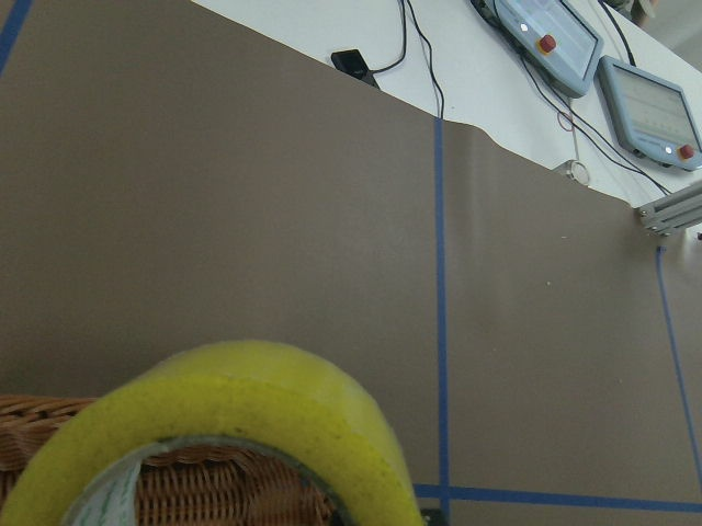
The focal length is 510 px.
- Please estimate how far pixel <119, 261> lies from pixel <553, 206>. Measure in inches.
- 20.2 in.
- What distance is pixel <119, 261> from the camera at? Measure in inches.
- 14.3 in.
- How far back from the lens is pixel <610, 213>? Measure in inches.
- 27.9 in.
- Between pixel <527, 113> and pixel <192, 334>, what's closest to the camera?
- Pixel <192, 334>.
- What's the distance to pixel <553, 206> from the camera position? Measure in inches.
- 25.4 in.
